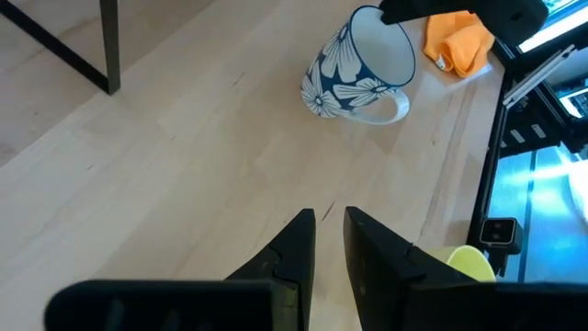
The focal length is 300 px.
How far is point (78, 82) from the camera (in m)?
0.24
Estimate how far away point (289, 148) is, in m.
0.33
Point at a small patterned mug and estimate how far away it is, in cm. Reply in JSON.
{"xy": [362, 68], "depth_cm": 26.0}
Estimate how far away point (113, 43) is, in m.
0.19
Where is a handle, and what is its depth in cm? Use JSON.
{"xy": [358, 116], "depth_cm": 33.5}
